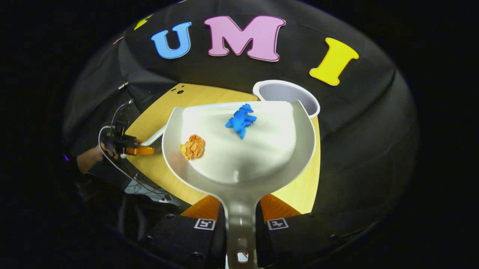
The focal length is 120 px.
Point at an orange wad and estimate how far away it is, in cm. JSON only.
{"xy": [192, 147], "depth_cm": 15.9}
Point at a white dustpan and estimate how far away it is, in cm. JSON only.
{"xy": [258, 149], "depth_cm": 16.2}
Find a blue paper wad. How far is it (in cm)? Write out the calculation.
Pixel: (240, 119)
Edges: (234, 113), (250, 125)
Apparent size = √((250 − 234)² + (125 − 113)²) = 20 px
True size ≈ 3.0 cm
Depth = focal length × true size / apparent size = 120 × 3.0 / 20 = 18.0 cm
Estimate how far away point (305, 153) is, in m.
0.13
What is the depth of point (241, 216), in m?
0.09
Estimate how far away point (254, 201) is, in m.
0.10
